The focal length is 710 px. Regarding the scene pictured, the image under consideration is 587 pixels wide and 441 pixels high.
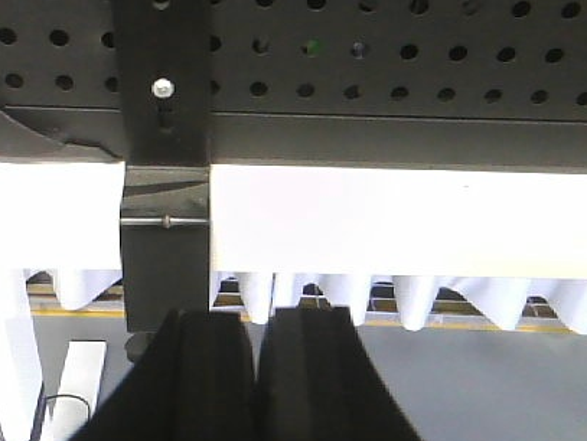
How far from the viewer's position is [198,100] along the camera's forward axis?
0.796 feet

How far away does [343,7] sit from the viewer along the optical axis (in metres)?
0.230

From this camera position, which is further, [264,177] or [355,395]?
[264,177]

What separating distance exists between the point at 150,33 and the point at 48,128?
0.060 meters

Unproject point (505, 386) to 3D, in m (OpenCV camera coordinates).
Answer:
(0.363, 0.285, 1.264)

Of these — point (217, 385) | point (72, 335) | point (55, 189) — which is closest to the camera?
point (217, 385)

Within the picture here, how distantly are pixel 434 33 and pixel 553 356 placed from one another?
120.4cm

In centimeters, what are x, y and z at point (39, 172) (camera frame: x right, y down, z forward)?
(-9.6, -1.8, 26.2)

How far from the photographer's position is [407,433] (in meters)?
0.082

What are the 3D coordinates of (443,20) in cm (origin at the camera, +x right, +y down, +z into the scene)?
(5.0, -6.7, 23.6)

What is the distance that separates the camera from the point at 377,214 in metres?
0.263

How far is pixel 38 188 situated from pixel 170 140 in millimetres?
53

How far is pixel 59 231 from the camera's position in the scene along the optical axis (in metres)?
0.250

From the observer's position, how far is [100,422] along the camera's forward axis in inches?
3.13

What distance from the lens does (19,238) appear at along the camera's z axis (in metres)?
0.249

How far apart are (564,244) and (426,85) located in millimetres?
79

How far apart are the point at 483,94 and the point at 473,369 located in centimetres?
110.2

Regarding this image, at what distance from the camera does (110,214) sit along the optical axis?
0.252m

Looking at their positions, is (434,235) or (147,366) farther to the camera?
(434,235)

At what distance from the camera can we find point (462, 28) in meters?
0.238

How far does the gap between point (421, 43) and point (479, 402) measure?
1.093m

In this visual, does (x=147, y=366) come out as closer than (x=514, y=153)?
Yes

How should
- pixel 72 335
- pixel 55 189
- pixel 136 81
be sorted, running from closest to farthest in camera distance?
pixel 136 81, pixel 55 189, pixel 72 335
